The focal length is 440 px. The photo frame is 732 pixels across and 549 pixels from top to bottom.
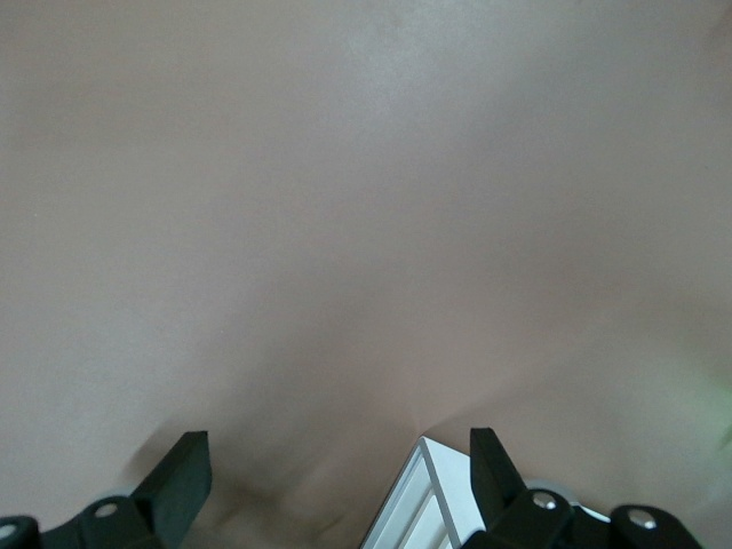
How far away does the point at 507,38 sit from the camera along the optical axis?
46.1cm

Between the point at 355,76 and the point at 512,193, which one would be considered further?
the point at 512,193

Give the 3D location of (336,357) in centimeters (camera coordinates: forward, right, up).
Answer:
(51.8, -3.7, -9.5)

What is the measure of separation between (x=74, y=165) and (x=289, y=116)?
23.2 cm

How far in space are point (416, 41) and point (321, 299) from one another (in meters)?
0.29

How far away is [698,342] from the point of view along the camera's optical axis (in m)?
0.54

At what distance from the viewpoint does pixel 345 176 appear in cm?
47.9

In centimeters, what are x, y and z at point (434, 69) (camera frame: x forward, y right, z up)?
(46.3, 6.9, 21.8)

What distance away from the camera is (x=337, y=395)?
1.729ft

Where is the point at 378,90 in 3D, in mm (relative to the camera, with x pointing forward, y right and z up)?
(464, 10, 195)

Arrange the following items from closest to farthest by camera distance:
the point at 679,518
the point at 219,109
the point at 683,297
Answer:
the point at 219,109 < the point at 683,297 < the point at 679,518

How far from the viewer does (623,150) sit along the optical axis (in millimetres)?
491

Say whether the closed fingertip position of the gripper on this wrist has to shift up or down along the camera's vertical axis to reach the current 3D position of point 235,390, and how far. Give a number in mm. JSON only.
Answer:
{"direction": "down", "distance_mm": 75}

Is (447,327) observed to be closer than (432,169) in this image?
No

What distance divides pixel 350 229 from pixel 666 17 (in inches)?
15.89

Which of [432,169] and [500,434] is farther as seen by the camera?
[500,434]

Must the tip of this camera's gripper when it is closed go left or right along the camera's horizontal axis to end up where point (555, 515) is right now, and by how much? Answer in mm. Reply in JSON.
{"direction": "right", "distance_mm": 53}

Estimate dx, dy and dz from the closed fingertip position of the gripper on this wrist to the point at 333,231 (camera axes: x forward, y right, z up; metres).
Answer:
(0.326, -0.028, 0.109)

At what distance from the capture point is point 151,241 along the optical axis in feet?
1.57

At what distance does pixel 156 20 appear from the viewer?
438mm

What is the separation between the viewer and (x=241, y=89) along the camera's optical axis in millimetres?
456

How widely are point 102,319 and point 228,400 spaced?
0.17 metres

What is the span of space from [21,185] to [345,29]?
37.7 centimetres

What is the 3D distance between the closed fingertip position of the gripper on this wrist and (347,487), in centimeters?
43.9

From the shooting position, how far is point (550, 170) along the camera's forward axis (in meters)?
0.49

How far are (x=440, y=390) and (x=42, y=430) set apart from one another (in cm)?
47.2

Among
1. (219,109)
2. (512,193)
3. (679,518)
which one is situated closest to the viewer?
(219,109)
